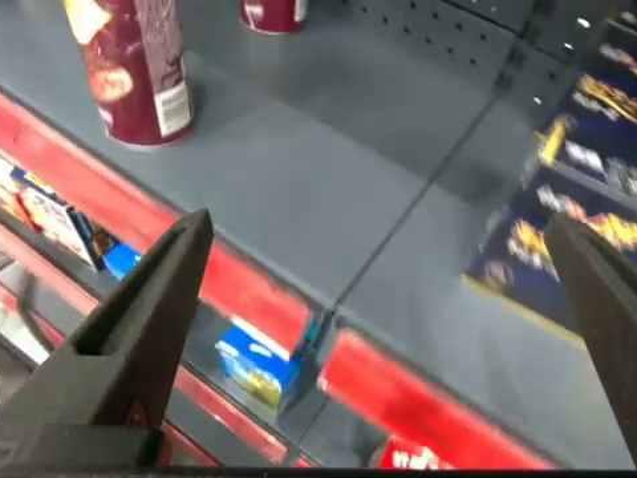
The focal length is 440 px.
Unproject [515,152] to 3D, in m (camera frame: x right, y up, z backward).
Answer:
(0.166, 0.073, -0.351)

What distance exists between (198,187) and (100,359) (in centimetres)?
22.8

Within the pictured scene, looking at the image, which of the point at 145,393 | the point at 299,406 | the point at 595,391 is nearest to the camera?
the point at 145,393

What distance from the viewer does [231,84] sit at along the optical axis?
35.7 centimetres

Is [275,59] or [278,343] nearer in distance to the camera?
[278,343]

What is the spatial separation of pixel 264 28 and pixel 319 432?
1.617ft

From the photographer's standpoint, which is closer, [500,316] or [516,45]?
[500,316]

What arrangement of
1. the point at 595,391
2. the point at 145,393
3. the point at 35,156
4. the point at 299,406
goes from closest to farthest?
the point at 145,393 < the point at 595,391 < the point at 35,156 < the point at 299,406

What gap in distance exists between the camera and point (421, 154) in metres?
0.336

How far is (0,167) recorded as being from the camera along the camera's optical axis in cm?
60.4

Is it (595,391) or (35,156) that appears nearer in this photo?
(595,391)

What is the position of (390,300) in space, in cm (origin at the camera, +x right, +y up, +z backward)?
(4.4, -3.7, -25.8)

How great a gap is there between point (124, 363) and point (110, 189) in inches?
10.04

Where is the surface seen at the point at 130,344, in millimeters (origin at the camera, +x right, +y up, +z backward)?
(-33, -19, -79)

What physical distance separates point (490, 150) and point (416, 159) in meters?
0.071

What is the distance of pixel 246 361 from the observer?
0.519m

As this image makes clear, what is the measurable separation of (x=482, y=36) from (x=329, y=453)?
523 millimetres

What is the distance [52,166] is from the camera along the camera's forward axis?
32.8 cm

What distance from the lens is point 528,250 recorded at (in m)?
0.226

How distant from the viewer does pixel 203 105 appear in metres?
0.339

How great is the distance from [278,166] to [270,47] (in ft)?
0.483

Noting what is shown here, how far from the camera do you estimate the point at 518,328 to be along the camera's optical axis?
0.842ft

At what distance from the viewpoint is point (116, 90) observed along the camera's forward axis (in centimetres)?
27.3
